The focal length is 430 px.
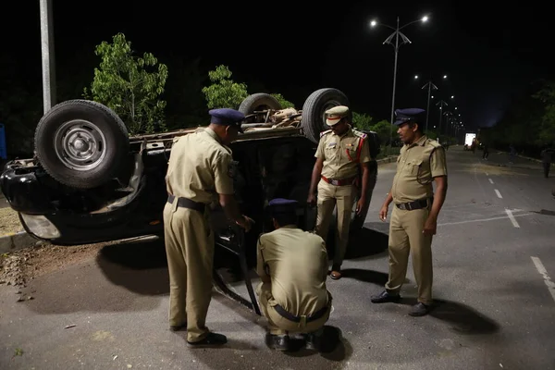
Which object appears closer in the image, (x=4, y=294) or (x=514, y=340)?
(x=514, y=340)

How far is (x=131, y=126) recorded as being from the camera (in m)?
9.16

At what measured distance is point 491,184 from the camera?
516 inches

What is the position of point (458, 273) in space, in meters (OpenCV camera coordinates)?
(2.05, 1.00, 4.82)

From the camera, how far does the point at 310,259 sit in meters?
2.87

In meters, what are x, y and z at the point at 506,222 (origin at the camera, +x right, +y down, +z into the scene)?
(4.03, 0.66, 7.50)

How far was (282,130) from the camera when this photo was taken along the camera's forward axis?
5.07 meters

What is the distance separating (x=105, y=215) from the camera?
404 cm

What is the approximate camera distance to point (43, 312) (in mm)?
3709

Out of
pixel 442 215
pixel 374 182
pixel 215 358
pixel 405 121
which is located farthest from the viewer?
pixel 442 215

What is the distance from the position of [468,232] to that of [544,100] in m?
24.3

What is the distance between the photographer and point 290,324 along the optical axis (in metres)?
2.91

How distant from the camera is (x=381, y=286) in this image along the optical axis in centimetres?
439

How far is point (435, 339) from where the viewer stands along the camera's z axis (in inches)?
130

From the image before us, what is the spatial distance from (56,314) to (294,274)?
2.24 m

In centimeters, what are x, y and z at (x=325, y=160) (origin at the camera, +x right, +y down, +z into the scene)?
(51, -26, 454)

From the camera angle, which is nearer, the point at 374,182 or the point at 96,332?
the point at 96,332

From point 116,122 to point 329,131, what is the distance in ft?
7.08

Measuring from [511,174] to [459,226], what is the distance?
12.0 meters

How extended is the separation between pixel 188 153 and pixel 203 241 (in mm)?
647

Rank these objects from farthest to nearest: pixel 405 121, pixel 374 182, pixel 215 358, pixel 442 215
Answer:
pixel 442 215
pixel 374 182
pixel 405 121
pixel 215 358

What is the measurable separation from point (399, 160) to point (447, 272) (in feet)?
5.83

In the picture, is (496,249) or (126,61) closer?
(496,249)
